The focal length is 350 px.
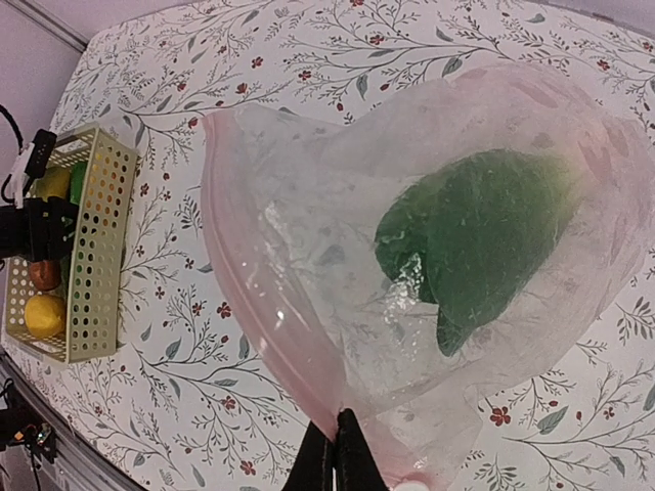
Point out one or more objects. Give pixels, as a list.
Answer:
- zip-top bag (307, 256)
- zipper (215, 194)

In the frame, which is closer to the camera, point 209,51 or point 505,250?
point 505,250

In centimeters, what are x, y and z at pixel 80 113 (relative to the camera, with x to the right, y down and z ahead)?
(-45.1, -23.8, 49.1)

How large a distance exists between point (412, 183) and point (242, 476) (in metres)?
0.34

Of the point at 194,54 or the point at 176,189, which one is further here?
the point at 194,54

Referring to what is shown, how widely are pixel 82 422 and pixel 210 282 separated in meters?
0.33

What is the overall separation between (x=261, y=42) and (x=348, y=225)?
0.887 ft

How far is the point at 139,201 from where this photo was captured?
15.67 inches

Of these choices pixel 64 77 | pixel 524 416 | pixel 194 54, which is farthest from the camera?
pixel 64 77

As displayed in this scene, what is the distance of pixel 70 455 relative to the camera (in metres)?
0.38

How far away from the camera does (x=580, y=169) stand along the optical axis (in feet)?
0.85

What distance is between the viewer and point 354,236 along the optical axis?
0.31 meters

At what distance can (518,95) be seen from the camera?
289 mm

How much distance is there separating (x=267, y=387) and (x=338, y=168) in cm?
21.9

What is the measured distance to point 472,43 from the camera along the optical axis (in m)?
0.31

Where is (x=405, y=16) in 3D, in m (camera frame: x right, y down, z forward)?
(0.088, -0.260, 0.336)

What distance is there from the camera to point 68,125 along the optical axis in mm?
499

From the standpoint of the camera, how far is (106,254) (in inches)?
14.45
